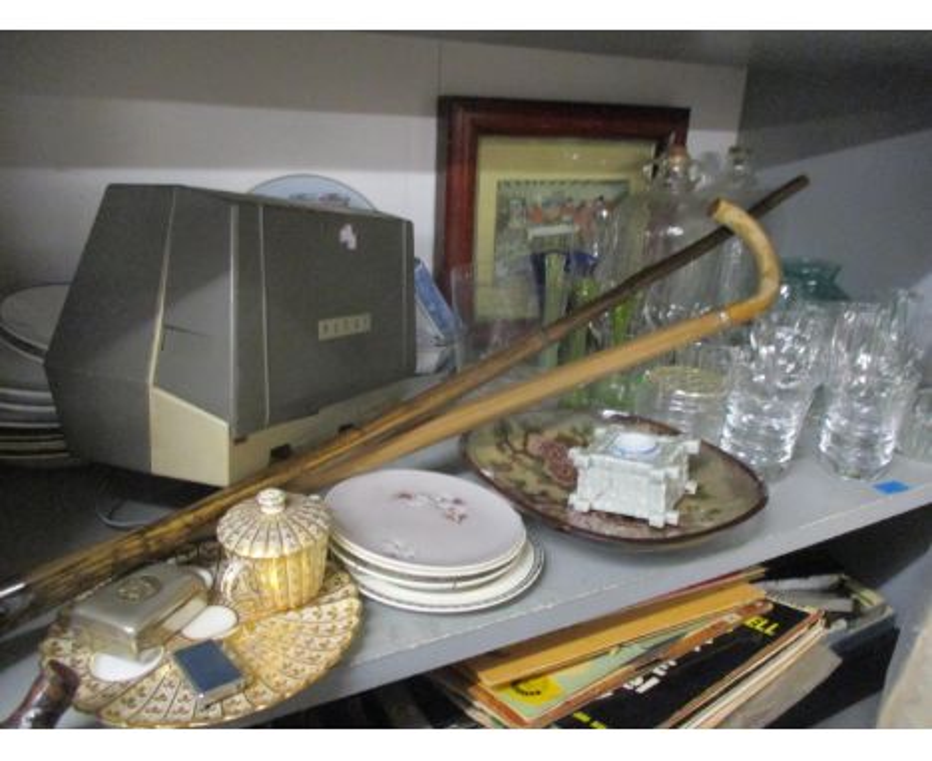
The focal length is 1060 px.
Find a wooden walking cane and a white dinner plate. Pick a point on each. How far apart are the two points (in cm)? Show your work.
Wooden walking cane: pixel (584, 365), depth: about 98.3 cm
White dinner plate: pixel (425, 522), depth: about 95.3 cm
Gap across the image: about 20.5 cm
Depth gap = 98.3 - 95.3 = 3.0 cm
Total distance = sqrt(gap across the image^2 + depth gap^2) = sqrt(20.5^2 + 3.0^2) = 20.7 cm
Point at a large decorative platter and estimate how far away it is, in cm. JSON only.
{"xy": [251, 650], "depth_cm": 80.0}
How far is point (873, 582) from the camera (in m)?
1.457
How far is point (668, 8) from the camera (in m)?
0.811
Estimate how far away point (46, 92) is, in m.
1.131
